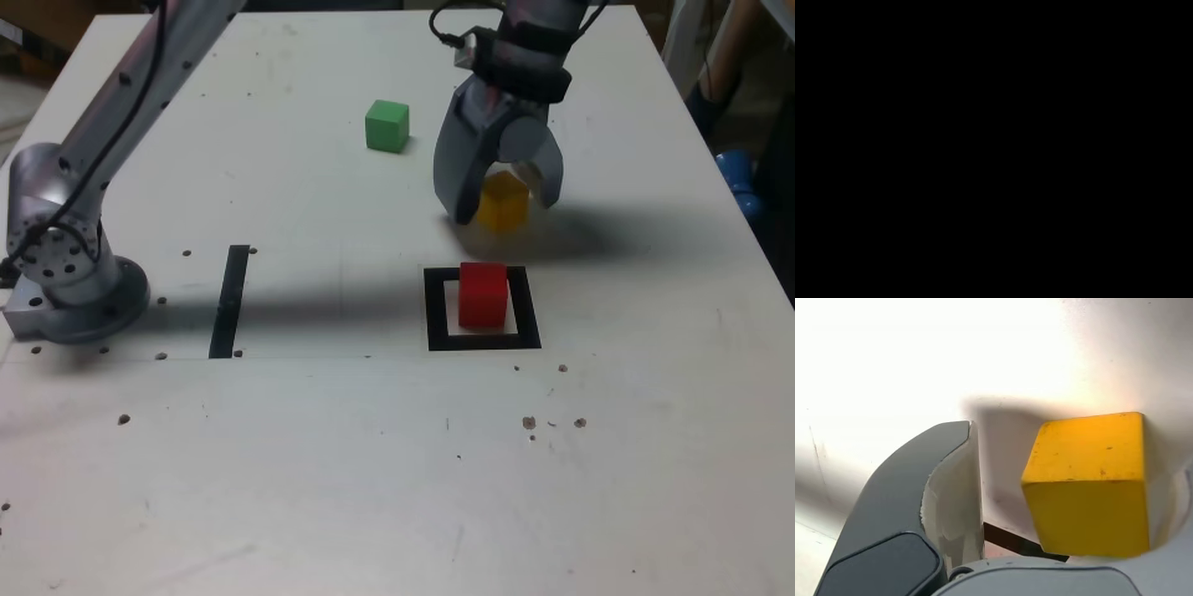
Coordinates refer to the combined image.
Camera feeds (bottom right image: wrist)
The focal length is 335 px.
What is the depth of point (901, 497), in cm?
8.3
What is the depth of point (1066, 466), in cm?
11.4
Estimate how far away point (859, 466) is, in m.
0.217
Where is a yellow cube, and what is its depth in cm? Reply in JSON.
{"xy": [1092, 481], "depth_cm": 10.5}
